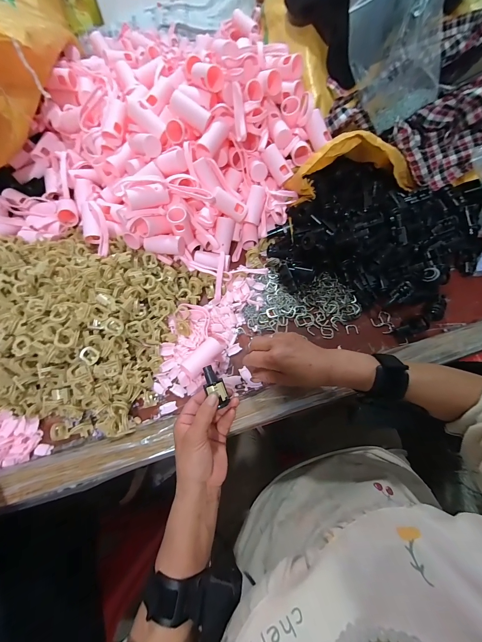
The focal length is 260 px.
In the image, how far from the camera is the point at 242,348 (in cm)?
41.4

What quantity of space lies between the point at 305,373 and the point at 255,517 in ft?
0.770

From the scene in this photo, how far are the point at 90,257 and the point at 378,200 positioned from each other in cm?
50.2

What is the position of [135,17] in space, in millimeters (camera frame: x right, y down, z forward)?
(-298, -860, 722)

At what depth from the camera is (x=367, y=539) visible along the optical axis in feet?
0.705

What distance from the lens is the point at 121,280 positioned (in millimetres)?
404

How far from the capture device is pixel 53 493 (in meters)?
0.330

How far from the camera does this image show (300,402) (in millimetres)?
376

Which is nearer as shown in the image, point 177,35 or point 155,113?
point 155,113

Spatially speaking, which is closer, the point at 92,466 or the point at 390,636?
the point at 390,636

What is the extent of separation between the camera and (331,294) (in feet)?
1.466

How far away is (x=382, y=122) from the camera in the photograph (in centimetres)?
48.7

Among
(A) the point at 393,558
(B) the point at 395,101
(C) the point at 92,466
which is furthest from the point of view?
(B) the point at 395,101

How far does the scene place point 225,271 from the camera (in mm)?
442

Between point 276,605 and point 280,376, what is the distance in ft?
0.661

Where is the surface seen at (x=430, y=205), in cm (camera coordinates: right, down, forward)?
(36.2, -22.0, 48.6)

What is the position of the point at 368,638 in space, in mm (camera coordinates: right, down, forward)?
(89, 222, 178)

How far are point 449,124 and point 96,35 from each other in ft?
2.575

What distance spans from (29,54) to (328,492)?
77.0 cm

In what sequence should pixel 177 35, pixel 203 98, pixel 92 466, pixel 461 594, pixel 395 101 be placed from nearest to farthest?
pixel 461 594
pixel 92 466
pixel 203 98
pixel 395 101
pixel 177 35

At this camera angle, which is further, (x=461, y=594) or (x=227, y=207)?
(x=227, y=207)

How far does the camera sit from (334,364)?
1.015ft

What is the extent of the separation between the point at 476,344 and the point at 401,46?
0.509m
